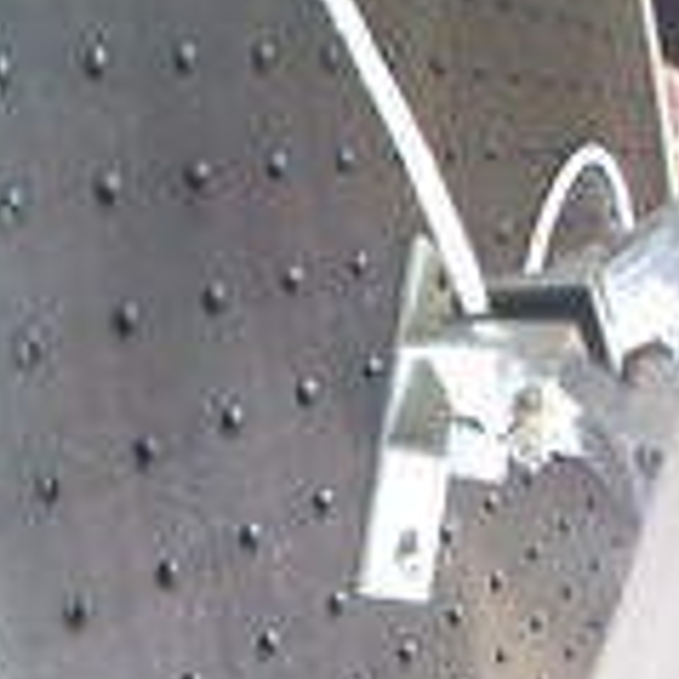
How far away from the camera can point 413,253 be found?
0.194m

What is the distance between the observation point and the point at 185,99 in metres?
0.151

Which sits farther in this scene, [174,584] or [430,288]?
[430,288]

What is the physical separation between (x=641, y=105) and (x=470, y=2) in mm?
155

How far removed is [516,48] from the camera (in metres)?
0.238

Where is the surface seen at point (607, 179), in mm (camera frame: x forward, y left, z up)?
(281, -134, 60)

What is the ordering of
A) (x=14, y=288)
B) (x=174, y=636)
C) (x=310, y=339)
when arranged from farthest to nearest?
(x=310, y=339), (x=174, y=636), (x=14, y=288)

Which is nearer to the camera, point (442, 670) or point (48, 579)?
point (48, 579)

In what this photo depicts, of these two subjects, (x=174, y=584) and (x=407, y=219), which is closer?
(x=174, y=584)

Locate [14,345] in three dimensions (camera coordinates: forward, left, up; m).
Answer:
(0.125, 0.074, -0.001)

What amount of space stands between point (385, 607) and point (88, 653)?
9.4 centimetres

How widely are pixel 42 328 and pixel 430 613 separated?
0.466 ft

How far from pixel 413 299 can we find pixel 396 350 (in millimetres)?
14

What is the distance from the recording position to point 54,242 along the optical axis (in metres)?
0.130

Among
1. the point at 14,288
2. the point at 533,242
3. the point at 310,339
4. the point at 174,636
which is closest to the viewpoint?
the point at 14,288

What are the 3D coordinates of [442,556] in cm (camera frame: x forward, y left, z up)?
(20.3, -3.6, -5.6)

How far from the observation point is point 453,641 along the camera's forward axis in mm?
206

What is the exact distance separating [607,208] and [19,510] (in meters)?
0.271

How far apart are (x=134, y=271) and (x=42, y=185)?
2.7cm

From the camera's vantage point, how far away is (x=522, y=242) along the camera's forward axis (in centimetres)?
23.4

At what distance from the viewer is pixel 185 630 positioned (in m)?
0.147

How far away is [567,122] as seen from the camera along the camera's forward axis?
26.0 cm

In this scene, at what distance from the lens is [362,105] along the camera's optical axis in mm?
186
